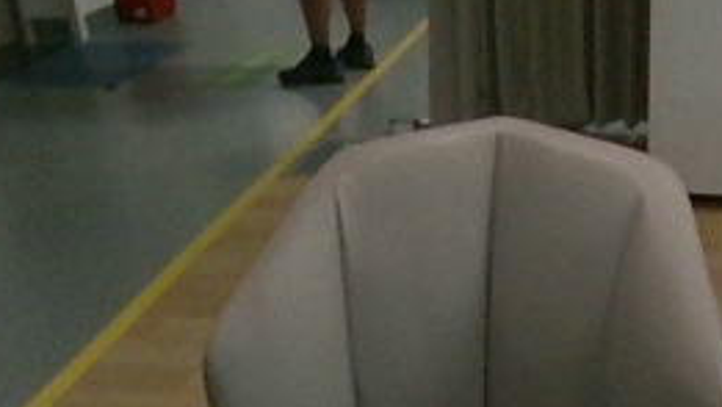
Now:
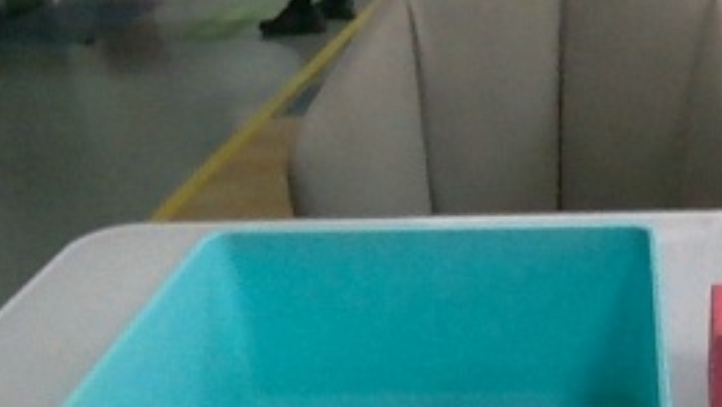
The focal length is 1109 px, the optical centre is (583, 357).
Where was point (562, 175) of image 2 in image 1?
[488, 367]
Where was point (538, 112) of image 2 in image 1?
[467, 300]
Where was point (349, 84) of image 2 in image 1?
[274, 275]
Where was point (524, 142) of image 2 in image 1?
[453, 329]
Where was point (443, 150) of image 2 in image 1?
[368, 340]
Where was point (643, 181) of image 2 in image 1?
[563, 382]
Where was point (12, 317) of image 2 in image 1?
out of view
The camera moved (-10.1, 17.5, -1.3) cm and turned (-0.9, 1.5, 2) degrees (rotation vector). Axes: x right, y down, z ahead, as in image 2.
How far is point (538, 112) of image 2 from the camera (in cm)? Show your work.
In image 1: (467, 300)
Lens distortion: small
With the camera's turn undone = (467, 300) rotated by (0.9, -1.5, -2) degrees = (435, 287)
Parallax in y = 287 - 112 = 175 px
Pixels from centre = 287 - 357 = -70 px
Depth = (focal length × move down - pixels from centre × move ahead) / parallax = (1109 × 17.5 - (-70) × (-1.3)) / 175 = (19407.5 - 91) / 175 = 19316.5 / 175 = 110.4 cm
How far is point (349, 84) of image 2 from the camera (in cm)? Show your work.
In image 1: (274, 275)
Lens distortion: small
With the camera's turn undone = (274, 275) rotated by (0.9, -1.5, -2) degrees = (239, 268)
Parallax in y = 268 - 84 = 184 px
Pixels from centre = 268 - 357 = -89 px
Depth = (focal length × move down - pixels from centre × move ahead) / parallax = (1109 × 17.5 - (-89) × (-1.3)) / 184 = (19407.5 - 115.7) / 184 = 19291.8 / 184 = 104.8 cm
